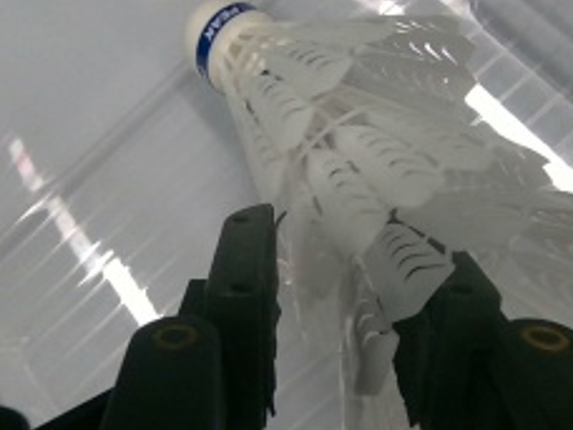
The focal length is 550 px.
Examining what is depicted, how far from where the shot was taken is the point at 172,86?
0.622ft

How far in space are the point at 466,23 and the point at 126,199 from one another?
122mm

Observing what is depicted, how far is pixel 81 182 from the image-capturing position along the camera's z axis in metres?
0.19

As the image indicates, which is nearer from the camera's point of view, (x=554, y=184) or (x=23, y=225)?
(x=554, y=184)

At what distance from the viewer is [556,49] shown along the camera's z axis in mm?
162

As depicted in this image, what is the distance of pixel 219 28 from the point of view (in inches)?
6.10

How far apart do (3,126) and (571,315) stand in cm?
19.8

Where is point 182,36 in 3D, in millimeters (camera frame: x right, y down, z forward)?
(-37, -62, 194)

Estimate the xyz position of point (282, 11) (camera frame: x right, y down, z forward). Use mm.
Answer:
(-1, -68, 186)

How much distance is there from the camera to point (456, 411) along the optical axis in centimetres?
7.8

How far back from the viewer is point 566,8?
16.4cm

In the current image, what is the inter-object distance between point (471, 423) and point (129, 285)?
12.6 centimetres

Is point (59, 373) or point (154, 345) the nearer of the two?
point (154, 345)

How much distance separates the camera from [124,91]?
0.19 metres

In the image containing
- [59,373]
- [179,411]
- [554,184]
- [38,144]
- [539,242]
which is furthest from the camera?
[38,144]

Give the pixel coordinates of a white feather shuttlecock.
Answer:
[383, 152]

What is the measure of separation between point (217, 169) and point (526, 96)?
96 millimetres

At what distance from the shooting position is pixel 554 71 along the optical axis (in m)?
0.16
